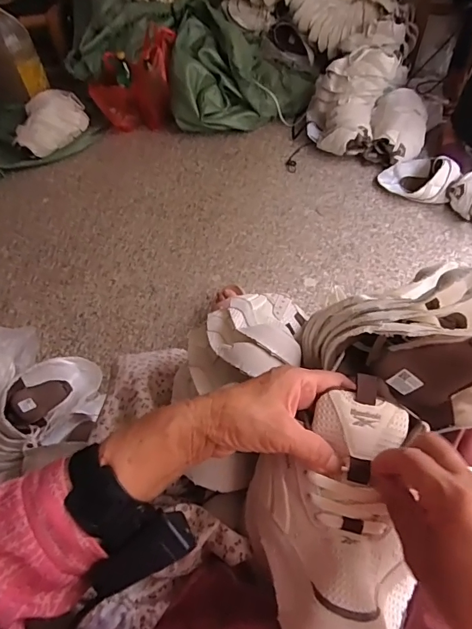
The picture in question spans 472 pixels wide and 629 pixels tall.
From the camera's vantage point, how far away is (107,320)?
3.471 feet

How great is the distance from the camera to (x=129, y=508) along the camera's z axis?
0.954 feet

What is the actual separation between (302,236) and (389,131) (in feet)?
1.522

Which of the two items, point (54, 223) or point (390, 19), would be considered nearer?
point (54, 223)

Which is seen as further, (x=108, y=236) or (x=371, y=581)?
(x=108, y=236)

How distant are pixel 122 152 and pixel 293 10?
32.47 inches

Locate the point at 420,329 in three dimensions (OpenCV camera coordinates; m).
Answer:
(0.145, 0.012, 0.328)

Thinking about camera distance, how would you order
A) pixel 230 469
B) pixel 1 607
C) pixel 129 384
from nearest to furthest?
pixel 1 607 < pixel 230 469 < pixel 129 384

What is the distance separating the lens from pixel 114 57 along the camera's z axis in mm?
1504

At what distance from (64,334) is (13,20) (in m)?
1.262

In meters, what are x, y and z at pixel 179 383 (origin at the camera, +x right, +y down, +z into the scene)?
(-0.064, 0.077, 0.469)

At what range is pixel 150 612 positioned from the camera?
0.352 metres

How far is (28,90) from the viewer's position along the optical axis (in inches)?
62.85

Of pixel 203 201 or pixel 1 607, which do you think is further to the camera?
pixel 203 201

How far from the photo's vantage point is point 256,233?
1.221 metres

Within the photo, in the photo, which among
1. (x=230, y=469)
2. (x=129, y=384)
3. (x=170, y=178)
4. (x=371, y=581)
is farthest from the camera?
(x=170, y=178)

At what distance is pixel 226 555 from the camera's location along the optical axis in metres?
0.354

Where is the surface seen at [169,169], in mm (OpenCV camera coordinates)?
(-229, -500, 1438)

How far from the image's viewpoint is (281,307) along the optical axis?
1.692 ft

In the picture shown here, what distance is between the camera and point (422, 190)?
1.199 meters

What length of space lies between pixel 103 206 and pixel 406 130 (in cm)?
99.0

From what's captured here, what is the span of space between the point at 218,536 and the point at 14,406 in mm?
593

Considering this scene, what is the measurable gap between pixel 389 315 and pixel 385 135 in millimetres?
1133
